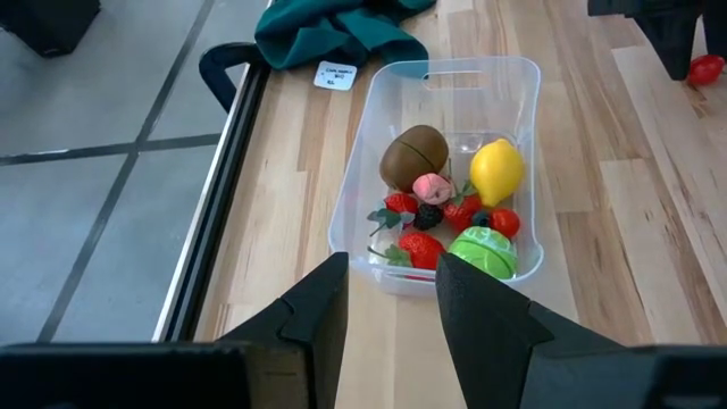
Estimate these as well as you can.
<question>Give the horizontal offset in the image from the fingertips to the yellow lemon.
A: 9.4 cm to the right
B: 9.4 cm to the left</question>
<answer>A</answer>
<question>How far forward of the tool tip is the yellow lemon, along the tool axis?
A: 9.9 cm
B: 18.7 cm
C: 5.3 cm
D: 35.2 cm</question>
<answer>B</answer>
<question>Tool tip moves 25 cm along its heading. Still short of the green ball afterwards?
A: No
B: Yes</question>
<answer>A</answer>
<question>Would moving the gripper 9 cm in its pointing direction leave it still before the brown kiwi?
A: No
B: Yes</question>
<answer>B</answer>
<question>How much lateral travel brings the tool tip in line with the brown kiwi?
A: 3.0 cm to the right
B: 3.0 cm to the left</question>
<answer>A</answer>
